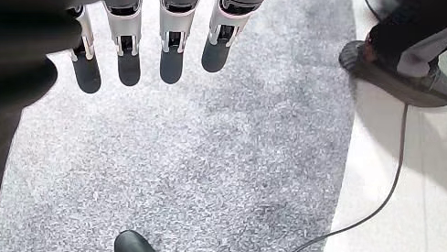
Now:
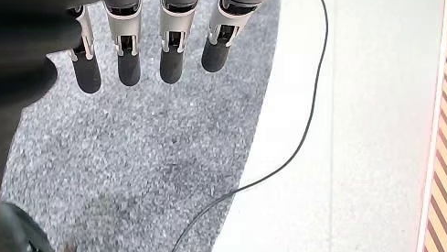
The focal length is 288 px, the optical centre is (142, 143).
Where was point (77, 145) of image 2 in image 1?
[181, 186]
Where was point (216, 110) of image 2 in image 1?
[302, 157]
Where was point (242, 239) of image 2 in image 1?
out of view
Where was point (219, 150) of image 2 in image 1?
[309, 195]
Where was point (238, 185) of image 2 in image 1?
[330, 228]
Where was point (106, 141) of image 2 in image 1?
[205, 184]
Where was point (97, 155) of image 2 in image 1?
[198, 195]
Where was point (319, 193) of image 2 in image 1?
[414, 239]
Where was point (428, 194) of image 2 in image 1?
out of view
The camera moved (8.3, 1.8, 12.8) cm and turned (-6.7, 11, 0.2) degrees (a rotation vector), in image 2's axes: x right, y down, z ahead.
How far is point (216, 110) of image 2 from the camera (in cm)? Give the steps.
Match in image 1: (302, 157)
Lens distortion: small
Corrected for the turn = (302, 157) rotated by (6.7, -11, -0.2) degrees = (236, 123)
Parallax in x = 236 - 216 = 20 px
Pixels from centre = 236 - 142 = 94 px
Depth = (focal length × move right - pixels from centre × move ahead) / parallax = (288 × 8.3 - 94 × 12.8) / 20 = (2390.4 - 1203.2) / 20 = 1187.2 / 20 = 59.4 cm
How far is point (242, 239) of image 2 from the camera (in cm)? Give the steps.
Match in image 1: out of view, so can't triangulate
Depth ≈ 53.6 cm
